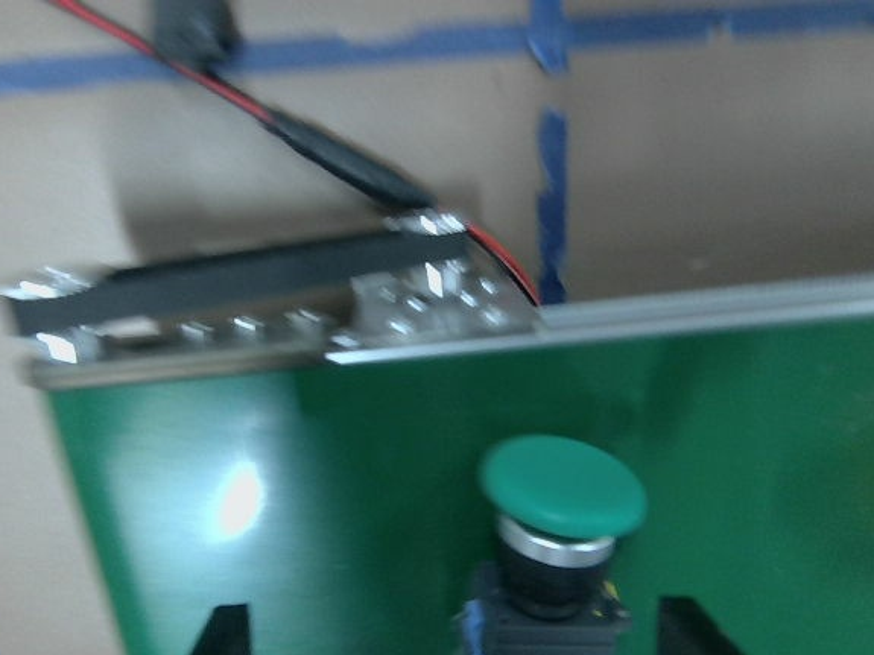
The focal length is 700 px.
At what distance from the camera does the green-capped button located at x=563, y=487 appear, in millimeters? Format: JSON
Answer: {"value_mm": 181}
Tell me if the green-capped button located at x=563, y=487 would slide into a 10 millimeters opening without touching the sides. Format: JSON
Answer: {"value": false}
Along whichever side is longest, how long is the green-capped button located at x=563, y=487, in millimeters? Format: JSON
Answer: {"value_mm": 43}
